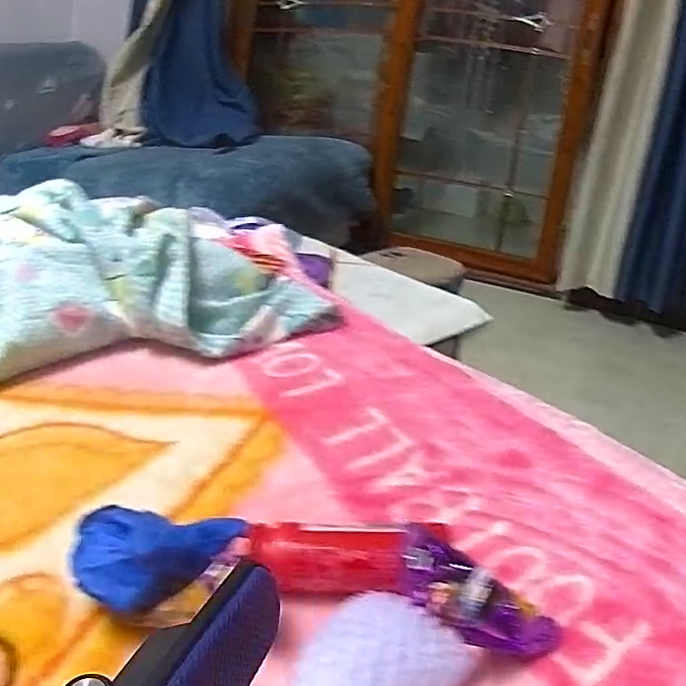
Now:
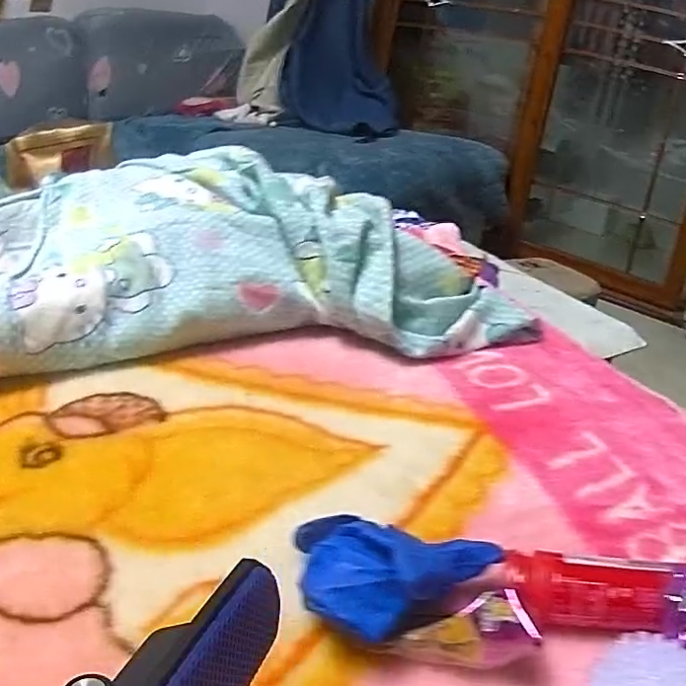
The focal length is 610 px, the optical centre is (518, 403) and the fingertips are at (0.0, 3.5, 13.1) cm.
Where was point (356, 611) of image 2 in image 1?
[107, 587]
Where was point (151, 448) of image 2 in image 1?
out of view
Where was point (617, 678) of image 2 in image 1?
[332, 635]
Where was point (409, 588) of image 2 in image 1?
[148, 563]
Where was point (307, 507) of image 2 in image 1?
[96, 504]
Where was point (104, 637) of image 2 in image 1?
out of view
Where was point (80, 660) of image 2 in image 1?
out of view
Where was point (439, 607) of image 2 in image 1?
[187, 580]
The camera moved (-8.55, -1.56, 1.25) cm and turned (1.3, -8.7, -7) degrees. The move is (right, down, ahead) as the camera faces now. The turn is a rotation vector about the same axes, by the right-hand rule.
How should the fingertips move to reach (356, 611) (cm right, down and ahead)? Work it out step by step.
In image 1: (107, 587)
Lens distortion: too large to triangulate
Estimated depth ~ 21.1 cm
Right of the camera ~ -6.0 cm
Down from the camera ~ 7.7 cm
From the fingertips = (right, down, depth) - fingertips = (-6.0, 7.7, 21.1) - (0.0, 3.5, 13.1) = (-6.0, 4.2, 8.0) cm
Between the fingers? no
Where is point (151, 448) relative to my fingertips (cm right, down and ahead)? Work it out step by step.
In image 1: out of view, so can't triangulate
Estimated depth ~ 29.6 cm
Right of the camera ~ -20.5 cm
Down from the camera ~ 2.6 cm
From the fingertips = (right, down, depth) - fingertips = (-20.5, 2.6, 29.6) - (0.0, 3.5, 13.1) = (-20.5, -0.9, 16.5) cm
Between the fingers? no
